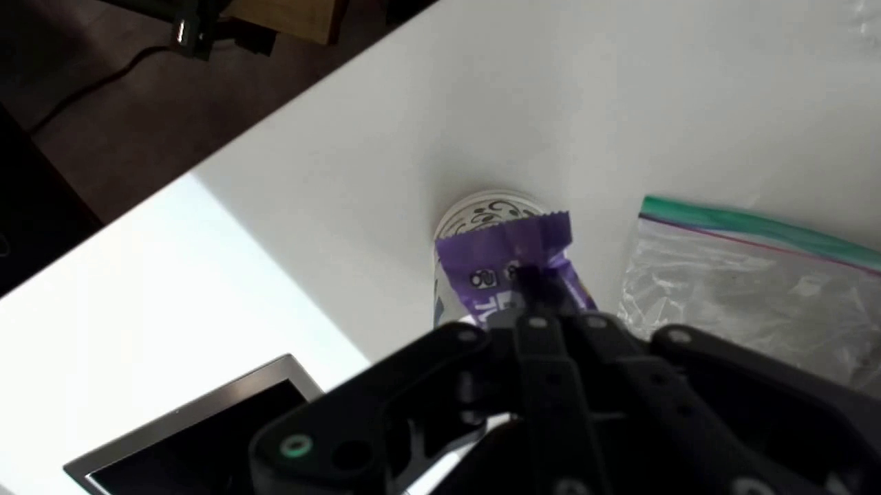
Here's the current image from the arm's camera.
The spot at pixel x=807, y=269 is 19 mm above the tabletop.
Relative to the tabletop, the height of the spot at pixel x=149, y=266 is 0 mm.
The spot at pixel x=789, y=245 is 16 mm above the tabletop.
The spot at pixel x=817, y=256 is 20 mm above the tabletop.
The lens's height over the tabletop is 313 mm.
